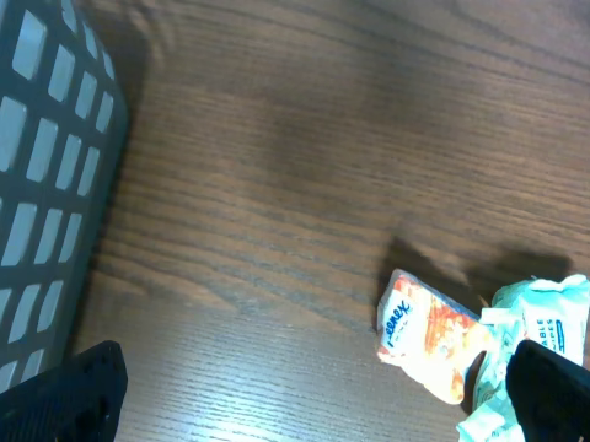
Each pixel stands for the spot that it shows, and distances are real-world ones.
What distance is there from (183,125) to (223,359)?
0.509ft

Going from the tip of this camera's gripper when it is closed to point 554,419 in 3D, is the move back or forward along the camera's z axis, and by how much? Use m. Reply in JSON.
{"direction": "back", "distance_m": 0.020}

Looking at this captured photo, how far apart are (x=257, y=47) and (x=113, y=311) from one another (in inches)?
7.86

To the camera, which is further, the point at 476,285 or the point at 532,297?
the point at 476,285

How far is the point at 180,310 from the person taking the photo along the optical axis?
0.849 feet

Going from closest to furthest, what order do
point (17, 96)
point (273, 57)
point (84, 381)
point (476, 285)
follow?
point (84, 381) < point (17, 96) < point (476, 285) < point (273, 57)

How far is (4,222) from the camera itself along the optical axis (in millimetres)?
162

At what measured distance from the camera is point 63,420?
0.077 metres

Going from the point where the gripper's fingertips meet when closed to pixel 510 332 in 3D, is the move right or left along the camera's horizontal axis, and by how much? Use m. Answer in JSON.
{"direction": "right", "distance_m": 0.115}

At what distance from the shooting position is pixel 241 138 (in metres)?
0.269

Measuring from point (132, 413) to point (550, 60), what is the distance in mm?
364

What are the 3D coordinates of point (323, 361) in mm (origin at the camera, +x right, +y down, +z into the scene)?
(19, 89, 252)

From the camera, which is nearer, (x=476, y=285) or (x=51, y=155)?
(x=51, y=155)

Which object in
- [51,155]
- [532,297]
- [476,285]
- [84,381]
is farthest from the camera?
[476,285]

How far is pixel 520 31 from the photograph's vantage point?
0.271m

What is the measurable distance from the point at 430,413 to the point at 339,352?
0.226ft

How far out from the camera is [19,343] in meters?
0.195

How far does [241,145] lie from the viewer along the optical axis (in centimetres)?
26.9

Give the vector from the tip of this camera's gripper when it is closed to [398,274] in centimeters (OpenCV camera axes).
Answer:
(5.6, -0.3, 13.2)

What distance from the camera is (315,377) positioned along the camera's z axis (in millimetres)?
252

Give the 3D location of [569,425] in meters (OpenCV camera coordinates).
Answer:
(0.050, 0.038, 0.070)

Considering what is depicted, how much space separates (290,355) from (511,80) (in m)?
0.239

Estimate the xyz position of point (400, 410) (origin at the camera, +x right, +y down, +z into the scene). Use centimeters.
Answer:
(6.7, 12.0, 24.8)

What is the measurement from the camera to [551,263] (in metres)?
0.253

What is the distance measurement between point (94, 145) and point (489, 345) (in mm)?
243

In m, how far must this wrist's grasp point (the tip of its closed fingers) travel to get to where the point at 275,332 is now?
0.165

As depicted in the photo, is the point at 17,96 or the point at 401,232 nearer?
the point at 17,96
